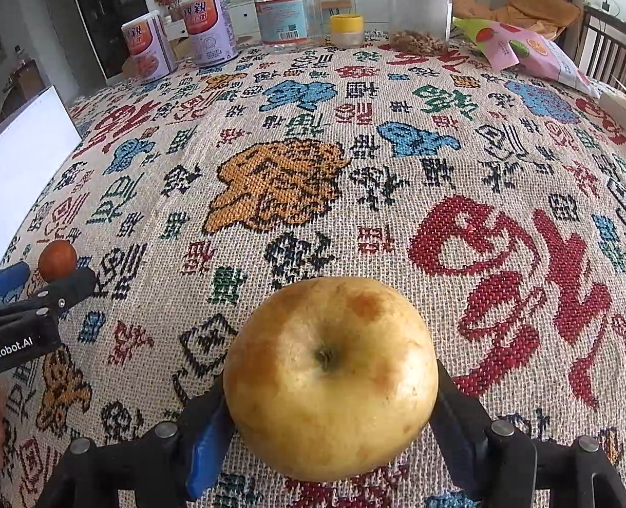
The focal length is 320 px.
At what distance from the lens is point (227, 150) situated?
0.229 meters

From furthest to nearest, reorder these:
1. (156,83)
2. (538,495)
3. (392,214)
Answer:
(156,83) → (392,214) → (538,495)

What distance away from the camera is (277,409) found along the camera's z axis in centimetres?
7.2

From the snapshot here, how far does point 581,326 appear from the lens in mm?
113

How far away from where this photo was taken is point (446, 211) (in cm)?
16.6

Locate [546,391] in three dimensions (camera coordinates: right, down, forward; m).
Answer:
(0.100, 0.057, 0.098)

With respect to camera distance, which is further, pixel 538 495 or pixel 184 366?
pixel 184 366

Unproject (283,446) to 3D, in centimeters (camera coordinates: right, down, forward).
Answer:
(-0.8, 4.9, 7.0)

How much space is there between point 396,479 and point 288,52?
0.463m

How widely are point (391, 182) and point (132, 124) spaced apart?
313 mm

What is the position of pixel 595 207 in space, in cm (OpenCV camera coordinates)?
(19.4, -4.0, 15.2)

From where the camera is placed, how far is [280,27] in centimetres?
34.2

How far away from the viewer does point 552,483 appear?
44 mm

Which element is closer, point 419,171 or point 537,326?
point 537,326

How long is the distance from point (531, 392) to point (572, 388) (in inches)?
0.92

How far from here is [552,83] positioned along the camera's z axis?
0.959ft

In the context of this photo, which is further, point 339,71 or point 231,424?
point 339,71

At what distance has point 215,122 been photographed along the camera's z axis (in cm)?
25.8

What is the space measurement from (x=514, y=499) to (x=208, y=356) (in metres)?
0.127

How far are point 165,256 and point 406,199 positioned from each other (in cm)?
14.3

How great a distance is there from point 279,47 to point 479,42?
26.5 centimetres

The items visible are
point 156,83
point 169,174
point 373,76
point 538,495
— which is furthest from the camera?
point 156,83

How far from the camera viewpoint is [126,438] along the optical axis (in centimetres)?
10.9
